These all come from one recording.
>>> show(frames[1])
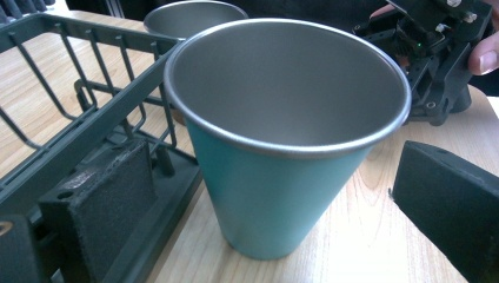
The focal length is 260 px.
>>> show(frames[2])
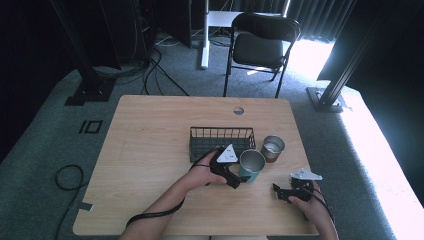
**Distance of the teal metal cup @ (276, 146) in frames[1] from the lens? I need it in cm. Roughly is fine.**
7

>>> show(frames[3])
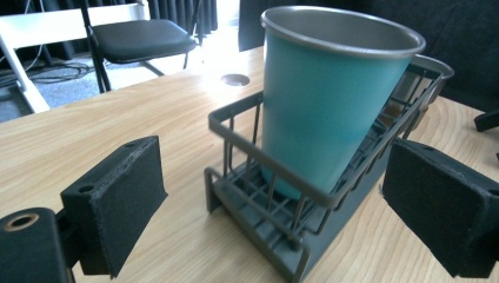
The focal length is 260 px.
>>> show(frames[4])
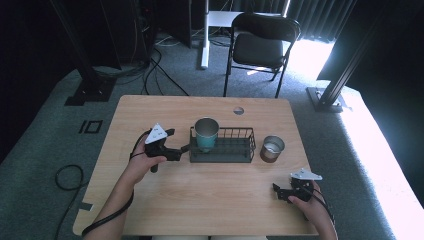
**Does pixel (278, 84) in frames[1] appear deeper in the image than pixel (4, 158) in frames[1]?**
No

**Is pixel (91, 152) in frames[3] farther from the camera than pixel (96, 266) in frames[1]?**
Yes

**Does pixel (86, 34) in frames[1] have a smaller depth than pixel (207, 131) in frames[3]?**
Yes

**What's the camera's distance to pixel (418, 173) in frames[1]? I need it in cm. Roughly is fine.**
8

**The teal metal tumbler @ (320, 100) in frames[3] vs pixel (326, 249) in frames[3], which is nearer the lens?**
teal metal tumbler @ (320, 100) in frames[3]

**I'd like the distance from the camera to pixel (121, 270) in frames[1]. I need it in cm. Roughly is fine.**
13

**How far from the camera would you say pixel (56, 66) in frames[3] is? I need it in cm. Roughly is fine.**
172

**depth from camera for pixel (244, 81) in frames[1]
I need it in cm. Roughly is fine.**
13

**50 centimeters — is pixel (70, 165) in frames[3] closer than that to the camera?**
Yes

